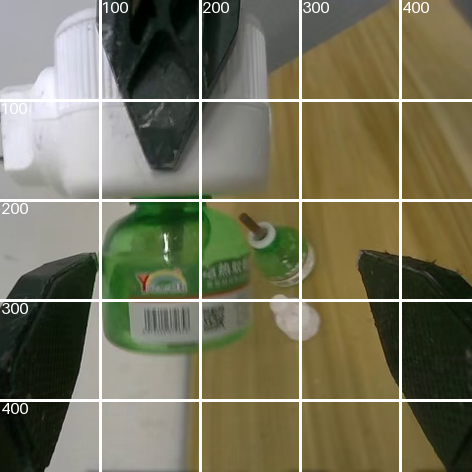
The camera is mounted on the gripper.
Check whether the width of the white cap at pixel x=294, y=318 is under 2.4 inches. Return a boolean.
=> true
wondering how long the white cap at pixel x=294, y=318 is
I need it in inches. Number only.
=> 1.6
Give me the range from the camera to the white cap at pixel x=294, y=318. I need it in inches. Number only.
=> 11.1
